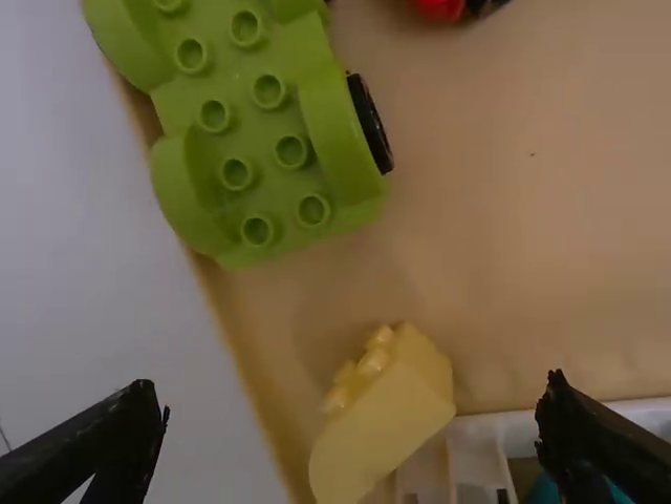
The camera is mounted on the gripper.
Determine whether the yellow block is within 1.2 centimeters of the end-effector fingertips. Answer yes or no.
No
